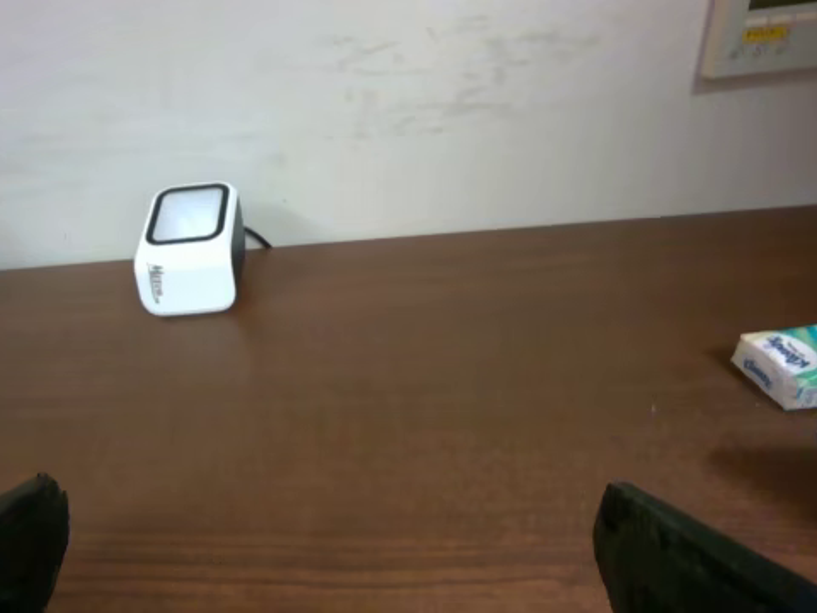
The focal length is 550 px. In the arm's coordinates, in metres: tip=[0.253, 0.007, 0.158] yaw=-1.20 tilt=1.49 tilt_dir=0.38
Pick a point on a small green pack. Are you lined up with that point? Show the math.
Small green pack: at (812, 365)
Going straight down, the gripper lands: below the picture
Offset right in the picture: about 0.274 m
Offset up in the picture: about 0.202 m
Picture right, in the arm's axes = (cos(yaw), sin(yaw)) = (cos(-1.20), sin(-1.20)) = (0.362, -0.932)
Picture up, in the arm's axes = (-sin(yaw), cos(yaw)) = (0.932, 0.362)
Move = offset right * picture right + offset up * picture up = 0.274 * (0.362, -0.932) + 0.202 * (0.932, 0.362) = (0.287, -0.182) m
Goal = tip + move = (0.253, 0.007) + (0.287, -0.182) = (0.540, -0.175) m
Distance to move = sqrt(0.287^2 + (-0.182)^2) = 0.340 m
Lined up (within 0.02 m)? 0.340 >= 0.02, so no
